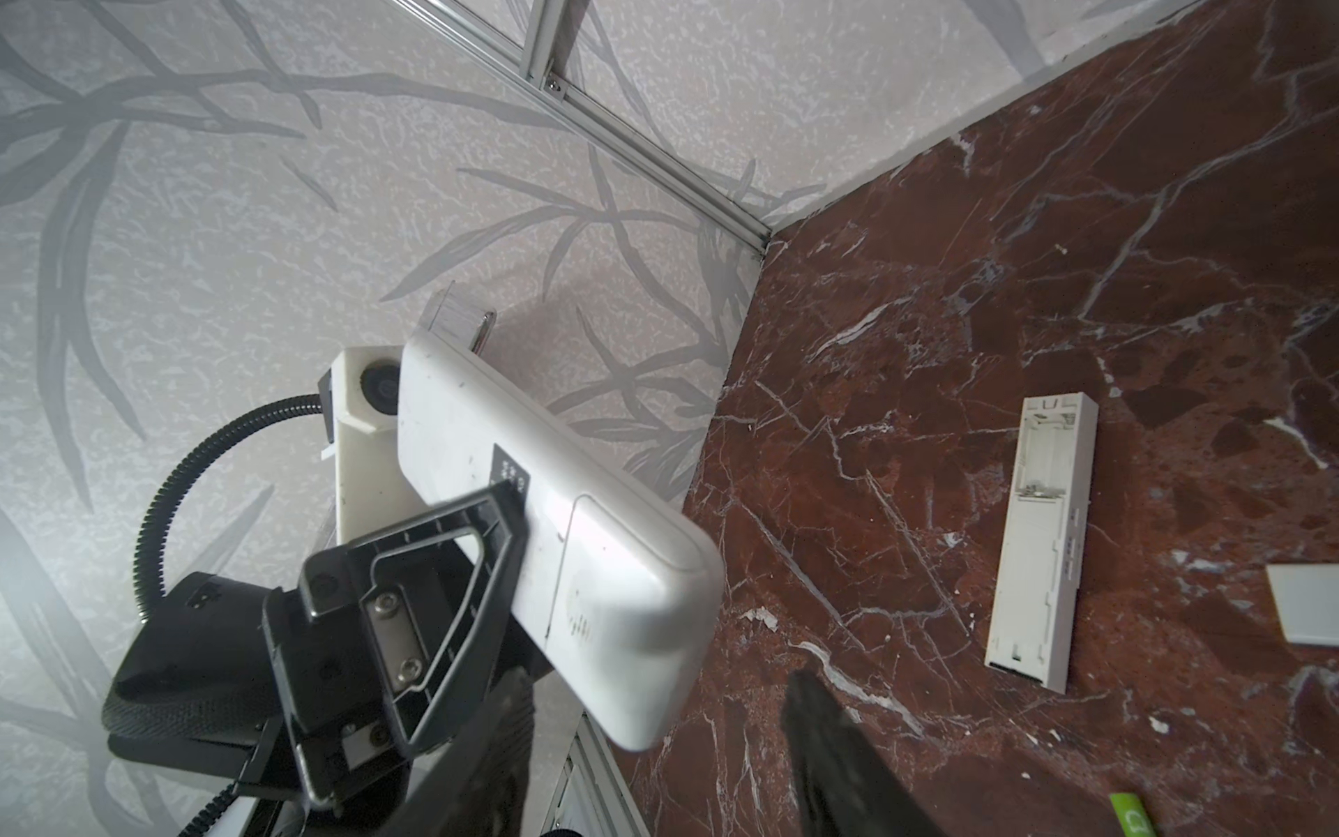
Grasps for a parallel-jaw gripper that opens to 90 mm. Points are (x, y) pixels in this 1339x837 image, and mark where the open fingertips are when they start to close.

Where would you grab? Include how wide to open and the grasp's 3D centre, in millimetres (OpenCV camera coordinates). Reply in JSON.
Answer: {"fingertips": [[1001, 529], [1110, 543]], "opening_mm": 52, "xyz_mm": [228, 61, 268]}

